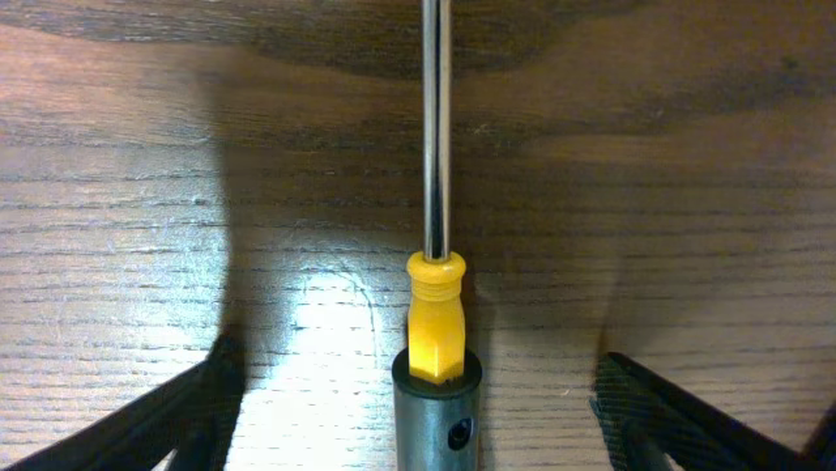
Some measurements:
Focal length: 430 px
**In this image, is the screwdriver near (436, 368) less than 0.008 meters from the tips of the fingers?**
no

